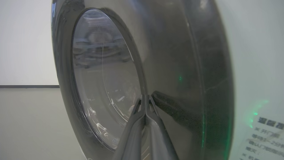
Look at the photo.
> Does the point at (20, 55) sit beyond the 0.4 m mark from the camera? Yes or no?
Yes.
